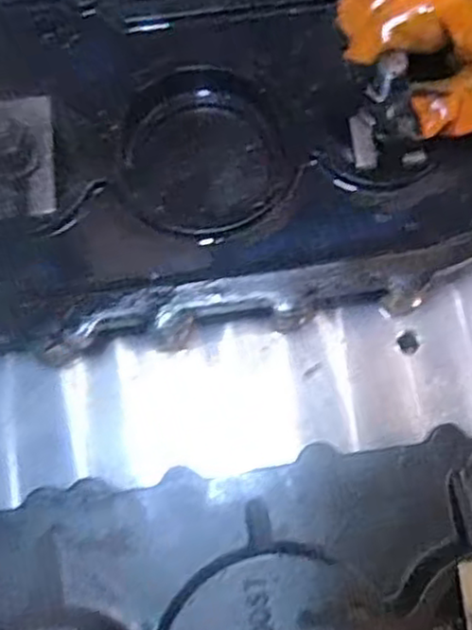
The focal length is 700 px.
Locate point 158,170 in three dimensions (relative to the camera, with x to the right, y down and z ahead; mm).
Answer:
(-45, -84, 435)

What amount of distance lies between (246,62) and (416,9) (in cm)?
11.3

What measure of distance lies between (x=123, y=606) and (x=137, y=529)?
38mm

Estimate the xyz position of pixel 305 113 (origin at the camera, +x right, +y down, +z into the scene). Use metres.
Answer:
(0.043, -0.120, 0.434)

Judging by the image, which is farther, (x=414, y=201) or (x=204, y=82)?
(x=204, y=82)

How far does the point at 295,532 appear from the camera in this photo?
1.130 feet

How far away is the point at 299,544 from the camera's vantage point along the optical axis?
34.1 cm

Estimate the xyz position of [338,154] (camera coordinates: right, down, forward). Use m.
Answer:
(0.060, -0.093, 0.418)

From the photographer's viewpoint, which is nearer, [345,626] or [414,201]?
[345,626]

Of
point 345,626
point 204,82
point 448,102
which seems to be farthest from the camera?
point 204,82

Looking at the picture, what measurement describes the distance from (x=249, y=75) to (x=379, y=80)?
0.304ft

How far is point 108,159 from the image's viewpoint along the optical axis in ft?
1.408

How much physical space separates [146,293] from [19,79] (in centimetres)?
15.4

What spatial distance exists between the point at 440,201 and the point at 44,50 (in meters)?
0.252

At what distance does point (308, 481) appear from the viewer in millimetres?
356

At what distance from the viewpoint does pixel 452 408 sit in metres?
0.407

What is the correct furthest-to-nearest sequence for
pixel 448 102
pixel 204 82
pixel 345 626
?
1. pixel 204 82
2. pixel 448 102
3. pixel 345 626

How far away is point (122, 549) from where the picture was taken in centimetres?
34.8

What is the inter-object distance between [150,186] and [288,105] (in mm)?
96

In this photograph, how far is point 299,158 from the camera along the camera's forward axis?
427 mm

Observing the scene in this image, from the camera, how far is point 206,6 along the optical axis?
456mm

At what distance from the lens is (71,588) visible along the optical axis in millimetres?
338

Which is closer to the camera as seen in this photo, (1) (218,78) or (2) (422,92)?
(2) (422,92)
